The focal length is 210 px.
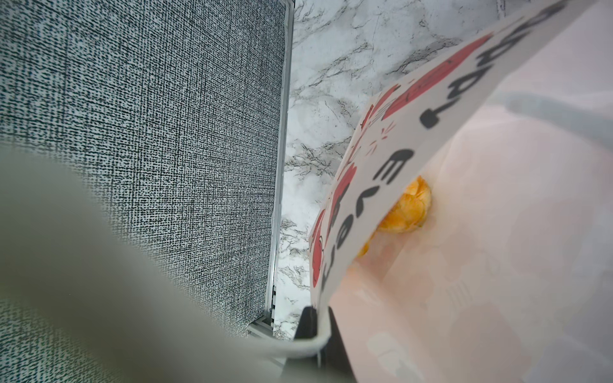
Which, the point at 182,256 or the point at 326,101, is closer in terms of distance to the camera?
the point at 182,256

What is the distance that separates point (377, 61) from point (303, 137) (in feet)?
0.555

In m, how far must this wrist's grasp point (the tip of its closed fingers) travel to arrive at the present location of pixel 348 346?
0.049

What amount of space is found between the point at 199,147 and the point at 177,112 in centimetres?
5.7

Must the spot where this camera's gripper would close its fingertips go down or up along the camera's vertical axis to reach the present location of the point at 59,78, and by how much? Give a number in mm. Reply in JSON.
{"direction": "up", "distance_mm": 165}

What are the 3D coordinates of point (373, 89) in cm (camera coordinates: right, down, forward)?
(9.9, -16.2, 34.9)

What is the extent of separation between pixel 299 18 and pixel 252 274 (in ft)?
1.650

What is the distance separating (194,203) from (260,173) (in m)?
0.155

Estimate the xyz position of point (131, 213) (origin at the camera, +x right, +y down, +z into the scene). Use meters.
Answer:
(-0.241, 0.022, 0.283)

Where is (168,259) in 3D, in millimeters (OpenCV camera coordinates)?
(-222, 92, 329)

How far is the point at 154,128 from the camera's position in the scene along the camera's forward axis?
11.69 inches

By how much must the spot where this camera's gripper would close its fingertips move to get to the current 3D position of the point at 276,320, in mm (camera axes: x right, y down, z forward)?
(-75, 189, 344)

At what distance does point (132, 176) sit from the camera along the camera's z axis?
28.1 centimetres

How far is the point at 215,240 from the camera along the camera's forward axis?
0.393m

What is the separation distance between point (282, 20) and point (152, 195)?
1.461 feet

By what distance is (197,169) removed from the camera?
354mm

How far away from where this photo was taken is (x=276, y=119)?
19.84 inches

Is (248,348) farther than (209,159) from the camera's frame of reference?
No

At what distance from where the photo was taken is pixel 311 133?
1.322 feet

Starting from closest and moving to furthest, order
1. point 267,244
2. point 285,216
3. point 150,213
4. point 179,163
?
1. point 150,213
2. point 179,163
3. point 285,216
4. point 267,244

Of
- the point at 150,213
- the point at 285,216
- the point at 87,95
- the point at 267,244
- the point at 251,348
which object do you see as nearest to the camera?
the point at 251,348

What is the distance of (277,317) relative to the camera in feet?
1.434

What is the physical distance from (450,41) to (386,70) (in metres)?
0.088

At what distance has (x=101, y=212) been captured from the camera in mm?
260

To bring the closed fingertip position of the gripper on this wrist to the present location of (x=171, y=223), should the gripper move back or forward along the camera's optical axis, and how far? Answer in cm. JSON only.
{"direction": "forward", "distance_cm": 23.3}

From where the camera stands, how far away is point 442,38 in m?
0.305

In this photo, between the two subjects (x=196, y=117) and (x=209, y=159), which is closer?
(x=196, y=117)
